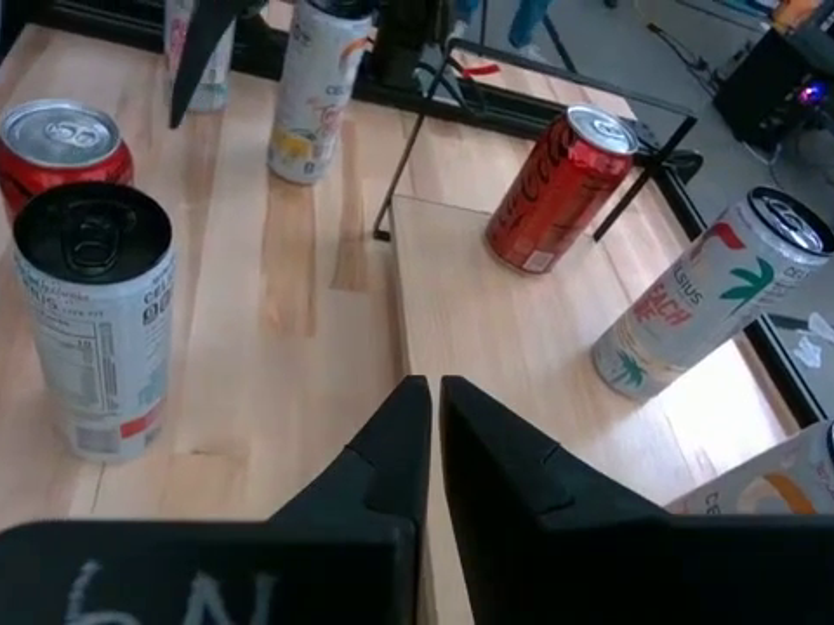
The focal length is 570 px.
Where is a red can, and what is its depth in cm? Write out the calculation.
Pixel: (577, 165)
Edges: (502, 257), (615, 116)
Span in pixels = sqrt((615 - 502)^2 + (257 - 116)^2) = 181 px
Real span: about 12.6 cm
Distance from the camera = focal length * real span / span in pixels = 570 * 12.6 / 181 = 39.7 cm
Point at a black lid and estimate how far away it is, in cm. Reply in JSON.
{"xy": [91, 228], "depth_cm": 21.5}
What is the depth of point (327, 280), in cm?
44.5
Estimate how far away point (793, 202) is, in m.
0.33
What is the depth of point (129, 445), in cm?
30.0
